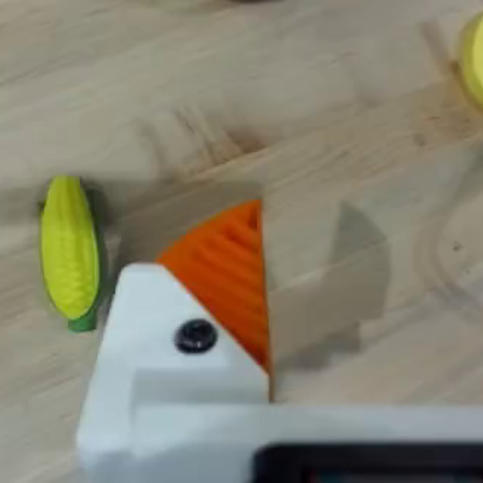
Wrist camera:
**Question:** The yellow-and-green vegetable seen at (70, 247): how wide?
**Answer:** around 3.4 centimetres

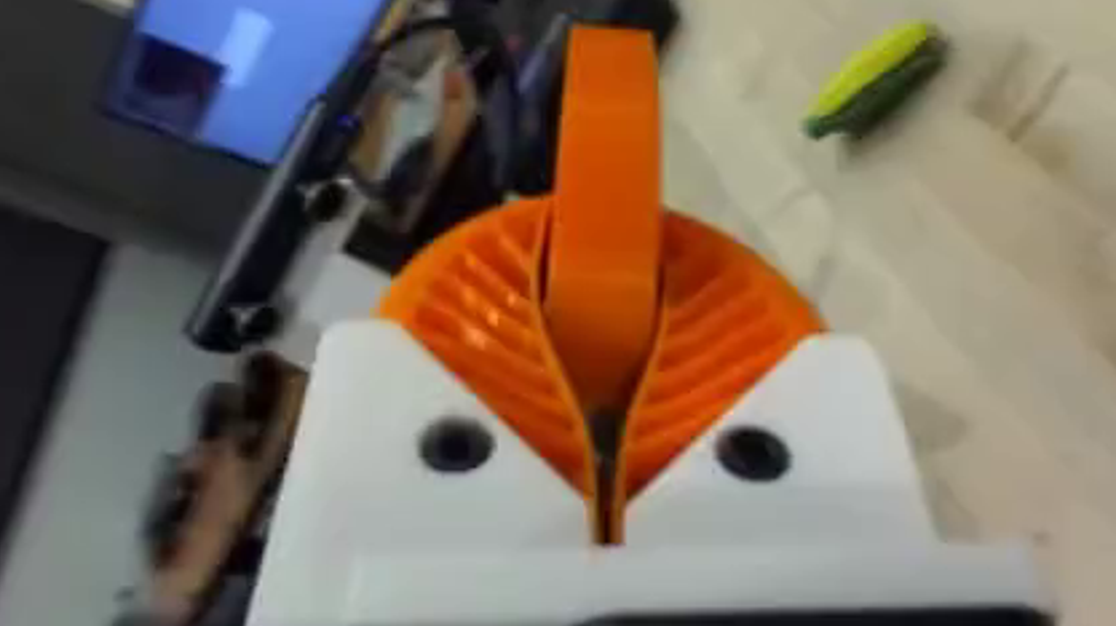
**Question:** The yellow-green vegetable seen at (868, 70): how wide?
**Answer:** around 4.3 centimetres

